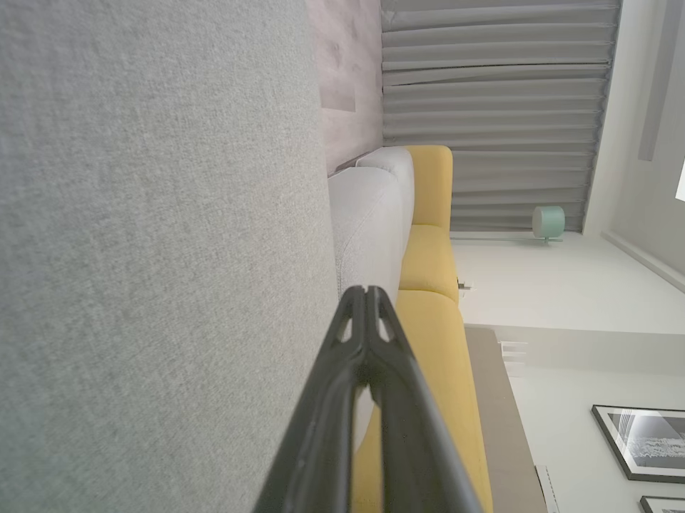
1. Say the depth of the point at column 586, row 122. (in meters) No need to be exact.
3.1 m
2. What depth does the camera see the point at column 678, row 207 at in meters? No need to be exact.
2.4 m
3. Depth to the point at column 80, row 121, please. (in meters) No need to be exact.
0.1 m
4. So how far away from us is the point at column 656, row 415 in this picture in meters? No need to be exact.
1.5 m
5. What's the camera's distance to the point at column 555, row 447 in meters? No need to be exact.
1.4 m
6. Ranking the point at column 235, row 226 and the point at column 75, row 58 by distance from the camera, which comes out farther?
the point at column 235, row 226
